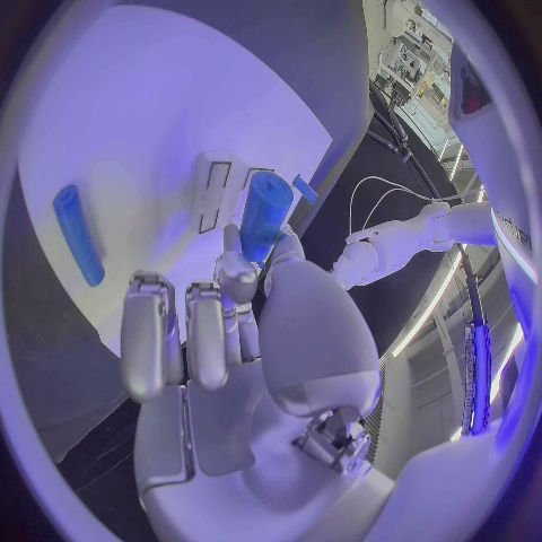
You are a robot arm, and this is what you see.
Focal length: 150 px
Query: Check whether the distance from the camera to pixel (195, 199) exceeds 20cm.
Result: no
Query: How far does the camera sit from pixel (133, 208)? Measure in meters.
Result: 0.073m
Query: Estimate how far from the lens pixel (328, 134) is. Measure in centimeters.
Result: 21.9cm
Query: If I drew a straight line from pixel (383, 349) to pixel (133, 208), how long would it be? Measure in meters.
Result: 1.429m
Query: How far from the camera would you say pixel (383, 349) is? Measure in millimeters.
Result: 927mm
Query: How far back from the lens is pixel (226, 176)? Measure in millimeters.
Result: 108mm
